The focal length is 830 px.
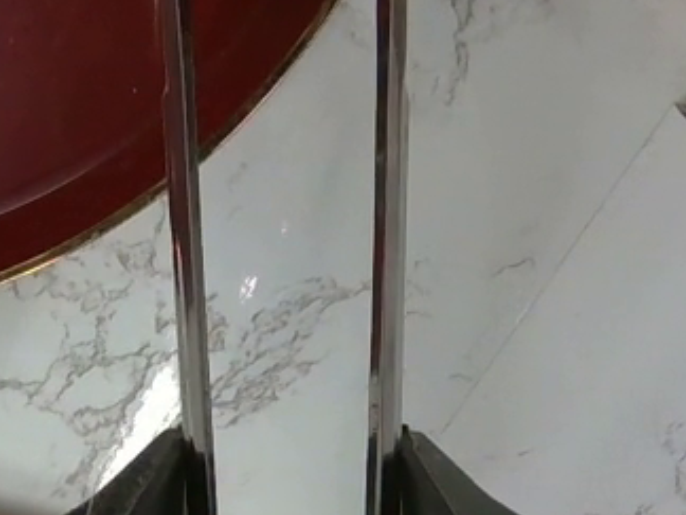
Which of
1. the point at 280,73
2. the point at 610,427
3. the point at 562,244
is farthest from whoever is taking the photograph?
the point at 610,427

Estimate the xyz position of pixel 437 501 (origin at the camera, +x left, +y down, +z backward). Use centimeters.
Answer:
(-1.2, 3.1, -10.5)

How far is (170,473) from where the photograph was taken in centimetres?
11.7

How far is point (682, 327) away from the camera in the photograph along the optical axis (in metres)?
0.257

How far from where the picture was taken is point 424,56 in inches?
8.53

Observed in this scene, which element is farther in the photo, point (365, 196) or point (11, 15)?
point (365, 196)

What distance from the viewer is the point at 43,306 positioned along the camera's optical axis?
0.697 ft

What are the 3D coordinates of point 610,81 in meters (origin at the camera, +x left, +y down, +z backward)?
(-0.071, -0.046, -0.230)

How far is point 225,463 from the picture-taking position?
23.6 centimetres

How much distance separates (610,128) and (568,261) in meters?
0.038

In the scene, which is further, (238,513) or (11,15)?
(238,513)

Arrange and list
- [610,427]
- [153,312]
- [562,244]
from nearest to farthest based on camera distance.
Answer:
[153,312] < [562,244] < [610,427]

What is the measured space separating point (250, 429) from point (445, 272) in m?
0.071

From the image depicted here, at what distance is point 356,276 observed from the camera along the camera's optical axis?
229mm

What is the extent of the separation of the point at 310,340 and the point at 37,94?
9.5 cm

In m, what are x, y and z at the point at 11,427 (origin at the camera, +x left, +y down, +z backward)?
(0.091, 0.046, -0.219)

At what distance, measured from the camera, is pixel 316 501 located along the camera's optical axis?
0.247 meters

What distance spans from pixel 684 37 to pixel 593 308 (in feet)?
0.255

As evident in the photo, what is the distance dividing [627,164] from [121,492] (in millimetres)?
179

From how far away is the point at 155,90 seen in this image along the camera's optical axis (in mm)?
197

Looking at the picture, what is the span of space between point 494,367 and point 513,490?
45mm

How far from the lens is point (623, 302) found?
0.820ft

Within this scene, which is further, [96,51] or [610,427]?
[610,427]
